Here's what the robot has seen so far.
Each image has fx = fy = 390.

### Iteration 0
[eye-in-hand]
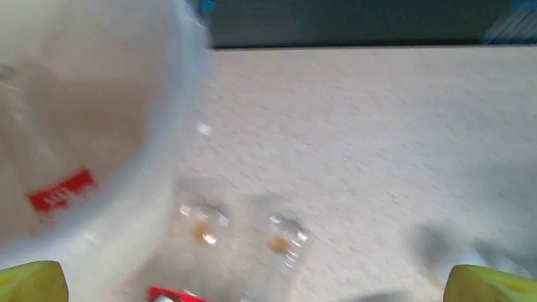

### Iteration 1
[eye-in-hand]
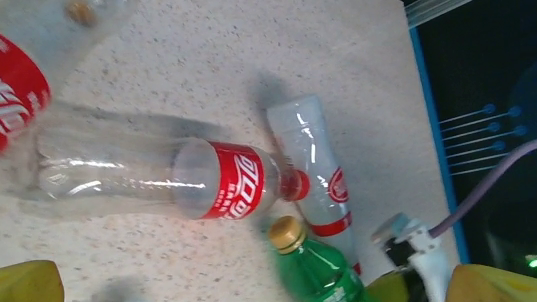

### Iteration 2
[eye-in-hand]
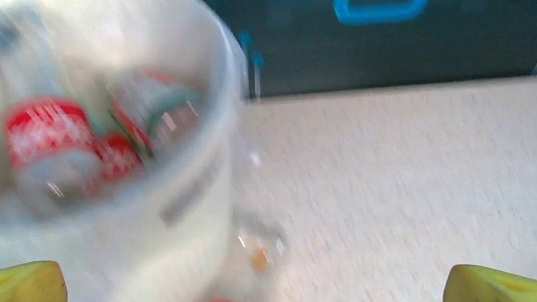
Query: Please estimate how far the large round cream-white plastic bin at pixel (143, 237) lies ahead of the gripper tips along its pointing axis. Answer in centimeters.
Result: 12.2
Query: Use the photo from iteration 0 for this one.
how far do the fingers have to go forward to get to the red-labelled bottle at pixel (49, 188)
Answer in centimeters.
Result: 23.3
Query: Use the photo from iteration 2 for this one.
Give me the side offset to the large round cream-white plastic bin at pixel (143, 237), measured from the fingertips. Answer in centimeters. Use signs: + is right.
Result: -6.9
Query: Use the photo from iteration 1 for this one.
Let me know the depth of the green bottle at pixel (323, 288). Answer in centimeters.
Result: 34.1
